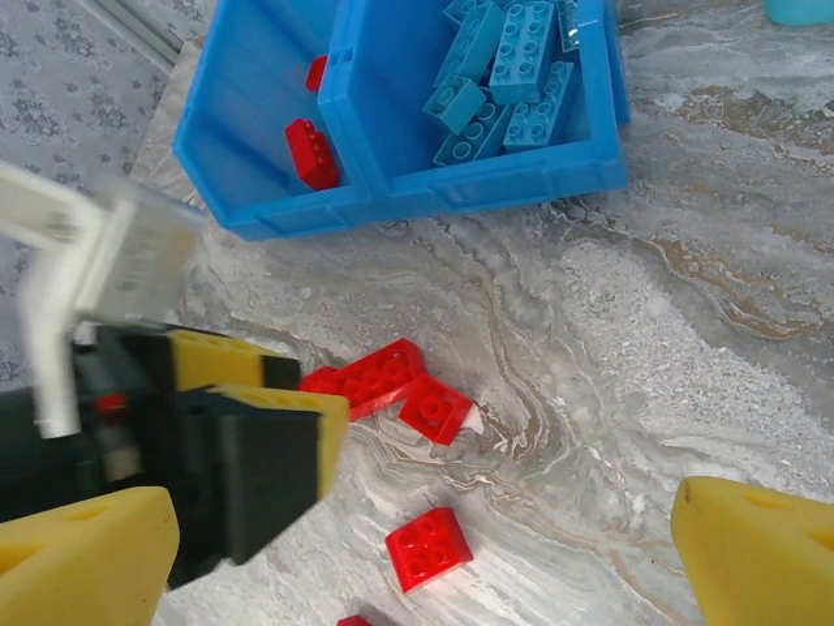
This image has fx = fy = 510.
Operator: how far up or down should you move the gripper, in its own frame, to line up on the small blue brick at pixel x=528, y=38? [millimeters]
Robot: Shift 94 millimeters up.
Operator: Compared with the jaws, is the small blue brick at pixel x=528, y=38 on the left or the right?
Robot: Right, I think.
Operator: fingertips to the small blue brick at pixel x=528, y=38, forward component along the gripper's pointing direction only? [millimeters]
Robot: I'd say 304 millimeters.
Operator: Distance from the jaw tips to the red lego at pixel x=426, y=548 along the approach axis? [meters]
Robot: 0.131 meters from the fingertips.
